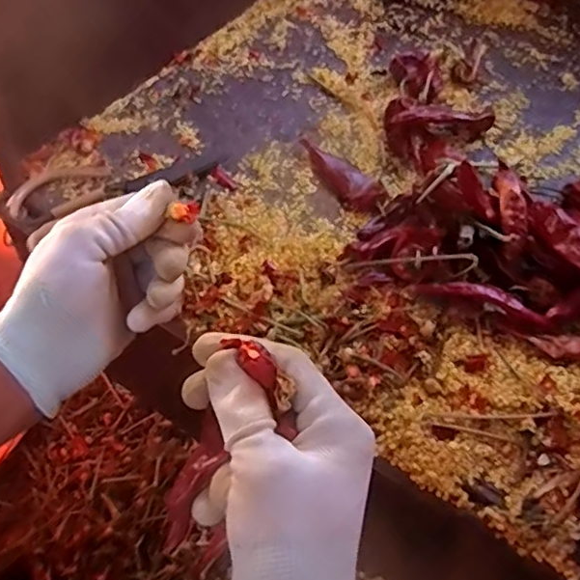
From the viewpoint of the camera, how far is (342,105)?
0.620 meters

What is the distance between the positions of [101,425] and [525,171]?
59.9cm

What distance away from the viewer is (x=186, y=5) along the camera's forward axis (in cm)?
62.1

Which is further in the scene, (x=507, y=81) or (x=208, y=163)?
(x=507, y=81)

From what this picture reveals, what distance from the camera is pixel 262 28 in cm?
68.8

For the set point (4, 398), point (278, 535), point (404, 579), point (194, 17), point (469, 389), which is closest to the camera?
point (278, 535)

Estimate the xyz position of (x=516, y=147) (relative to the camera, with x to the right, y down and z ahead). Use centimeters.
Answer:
(21.9, -13.9, 60.4)

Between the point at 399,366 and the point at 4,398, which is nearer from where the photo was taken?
the point at 4,398

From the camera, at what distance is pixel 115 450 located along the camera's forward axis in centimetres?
76.6

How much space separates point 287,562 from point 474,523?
571 millimetres

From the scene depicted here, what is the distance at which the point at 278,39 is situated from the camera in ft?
2.226

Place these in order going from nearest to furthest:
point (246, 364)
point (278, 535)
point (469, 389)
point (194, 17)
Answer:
point (278, 535), point (246, 364), point (469, 389), point (194, 17)

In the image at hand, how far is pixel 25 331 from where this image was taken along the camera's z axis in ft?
0.971

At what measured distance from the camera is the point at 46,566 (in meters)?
0.686

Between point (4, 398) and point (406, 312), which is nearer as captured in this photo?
point (4, 398)

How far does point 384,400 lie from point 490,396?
73 millimetres

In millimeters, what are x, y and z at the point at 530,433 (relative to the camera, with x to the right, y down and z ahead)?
(157, 95, 413)

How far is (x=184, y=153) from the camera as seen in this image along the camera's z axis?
55.9 cm

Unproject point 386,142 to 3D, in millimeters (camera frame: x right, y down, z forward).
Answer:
(92, -142, 589)

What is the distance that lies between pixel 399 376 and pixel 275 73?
1.227 ft

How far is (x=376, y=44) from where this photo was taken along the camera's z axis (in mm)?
687

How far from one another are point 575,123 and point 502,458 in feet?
1.288

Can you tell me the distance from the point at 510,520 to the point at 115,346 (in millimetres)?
266
